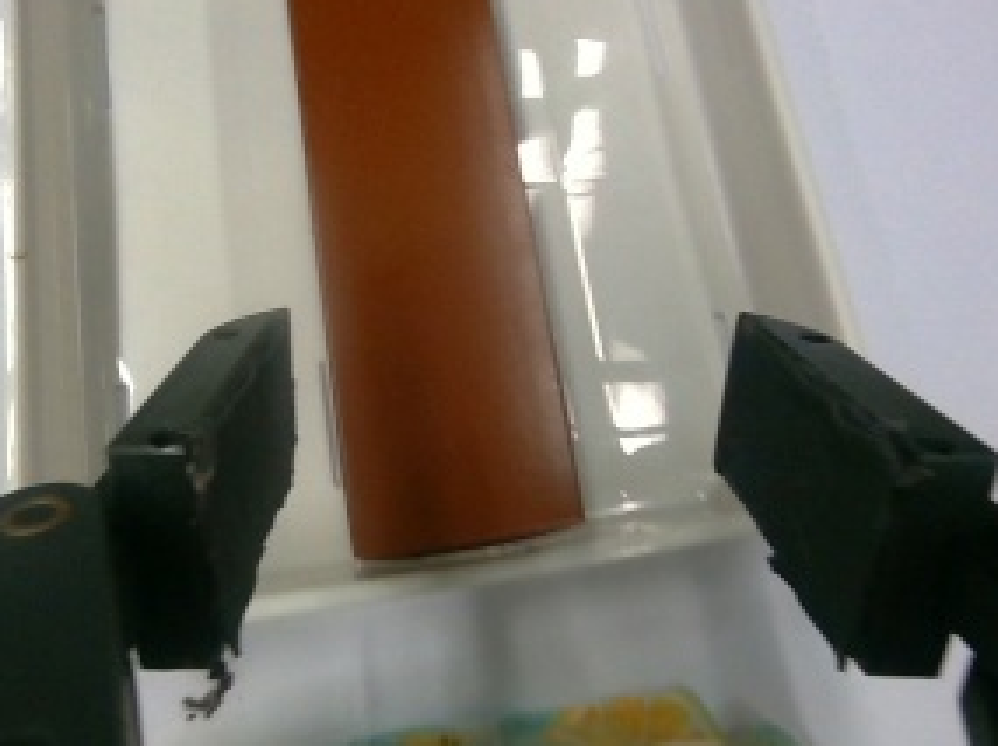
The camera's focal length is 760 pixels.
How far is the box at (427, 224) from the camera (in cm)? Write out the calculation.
Actual size ≈ 4.6 cm
Endpoints: (317, 239), (525, 212)
Size in the image = √((525 - 317)² + (239 - 212)²) = 210 px
Depth = focal length × actual size / size in the image = 760 × 4.6 / 210 = 16.6 cm
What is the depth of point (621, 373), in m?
0.222
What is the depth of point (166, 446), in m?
0.070
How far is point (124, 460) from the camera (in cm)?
6.9
